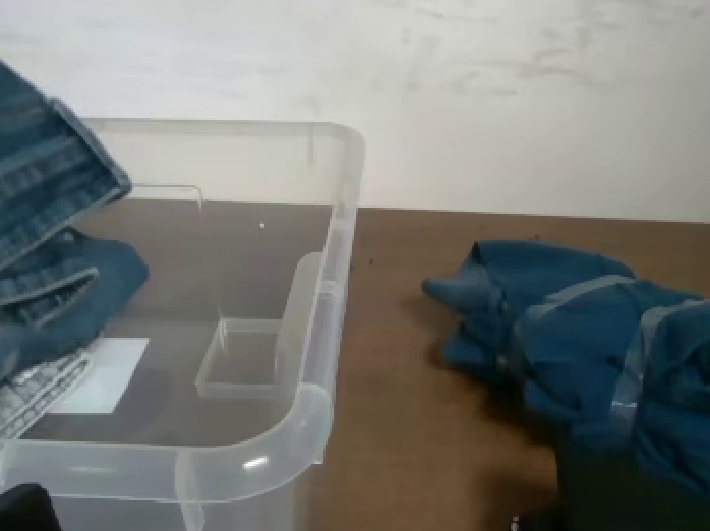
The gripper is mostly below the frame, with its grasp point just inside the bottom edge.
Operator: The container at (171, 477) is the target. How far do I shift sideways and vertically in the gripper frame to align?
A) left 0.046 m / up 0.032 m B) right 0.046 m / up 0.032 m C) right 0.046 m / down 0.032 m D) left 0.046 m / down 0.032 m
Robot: D
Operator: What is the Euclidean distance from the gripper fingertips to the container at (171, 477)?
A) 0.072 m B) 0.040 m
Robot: A
